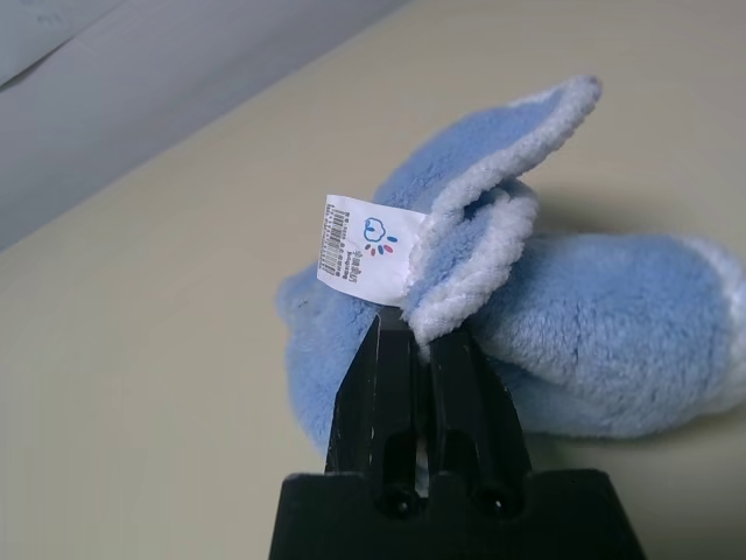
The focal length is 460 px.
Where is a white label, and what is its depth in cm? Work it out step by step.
Position in the image: (363, 246)
Edge pixels: (357, 297), (377, 204)
Span in the image = √((377 - 357)² + (297 - 204)²) = 95 px
Actual span ≈ 2.7 cm
Distance = focal length · actual span / span in the image = 460 · 2.7 / 95 = 13.1 cm
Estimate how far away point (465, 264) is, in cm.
10.8
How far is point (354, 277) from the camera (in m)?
0.13
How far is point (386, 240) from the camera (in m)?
0.13
